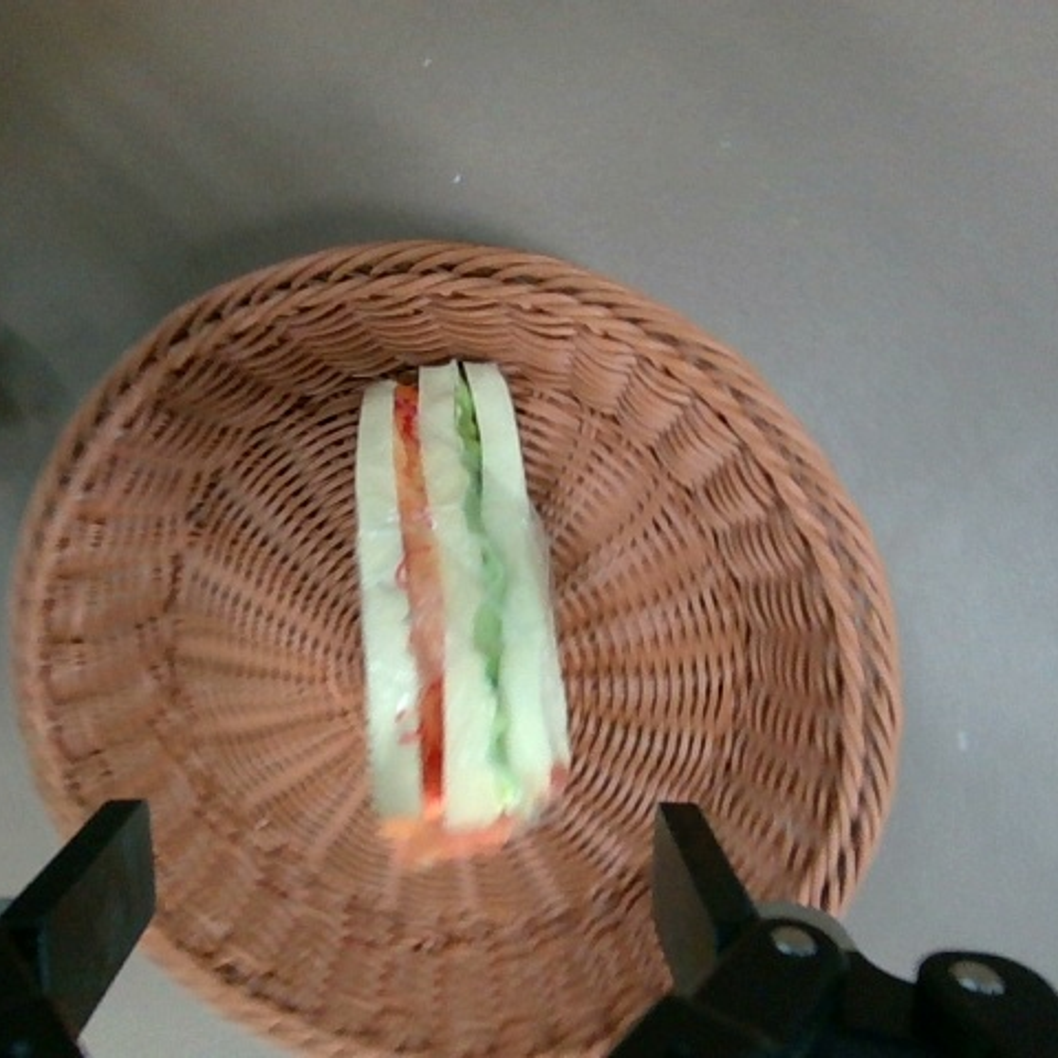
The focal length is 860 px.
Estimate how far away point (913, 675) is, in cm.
30.5
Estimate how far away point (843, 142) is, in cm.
27.2
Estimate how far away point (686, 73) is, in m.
0.28
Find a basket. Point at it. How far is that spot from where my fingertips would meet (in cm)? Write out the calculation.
Where the fingertips would meet: pixel (410, 814), depth: about 16.3 cm
Basket: pixel (192, 574), depth: about 32.5 cm
Forward = object depth - fingertip depth = 32.5 - 16.3 = 16.2 cm
Right of the fingertips: about -9.5 cm
Down from the fingertips: about -4.0 cm
Straight-line distance = sqrt(forward^2 + right^2 + down^2) = sqrt(16.2^2 + (-9.5)^2 + (-4.0)^2) = 19.2 cm
